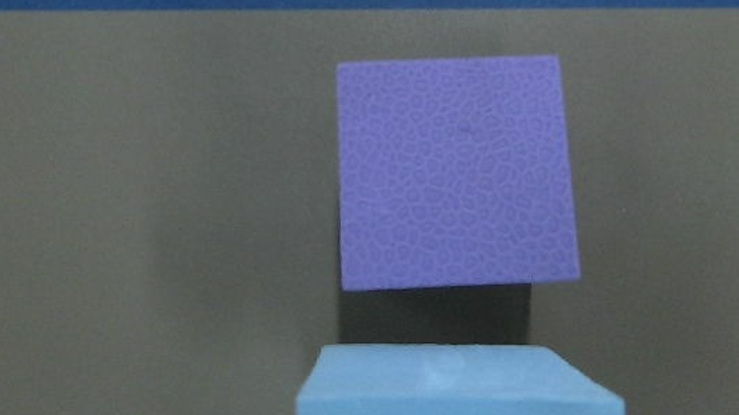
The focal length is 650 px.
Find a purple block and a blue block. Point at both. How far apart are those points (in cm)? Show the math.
Purple block: at (456, 170), depth ≈ 16.9 cm
Blue block: at (459, 414), depth ≈ 12.8 cm
Offset across the image ≈ 4.6 cm
Depth offset = 16.9 - 12.8 = 4.1 cm
Total distance = sqrt(offset across the image^2 + depth offset^2) = sqrt(4.6^2 + 4.1^2) = 6.2 cm
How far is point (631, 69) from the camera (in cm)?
23.6
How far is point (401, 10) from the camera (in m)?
0.239
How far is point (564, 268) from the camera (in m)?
0.165
